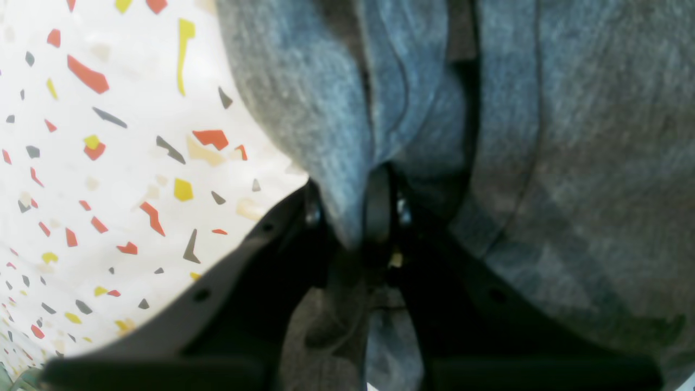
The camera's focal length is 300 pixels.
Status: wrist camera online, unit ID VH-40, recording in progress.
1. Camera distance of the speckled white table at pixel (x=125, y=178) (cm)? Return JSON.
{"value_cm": 16.4}
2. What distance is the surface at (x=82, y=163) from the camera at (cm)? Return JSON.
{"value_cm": 16.5}
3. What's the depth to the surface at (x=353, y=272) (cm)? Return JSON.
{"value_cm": 9.8}
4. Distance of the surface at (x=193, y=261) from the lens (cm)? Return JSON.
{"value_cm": 18.1}
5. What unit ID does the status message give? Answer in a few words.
Unit ID VH-40
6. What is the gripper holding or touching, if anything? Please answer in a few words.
A bunched piece of grey fabric
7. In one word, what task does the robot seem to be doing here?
Folding
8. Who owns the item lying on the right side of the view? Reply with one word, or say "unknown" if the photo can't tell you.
Unknown
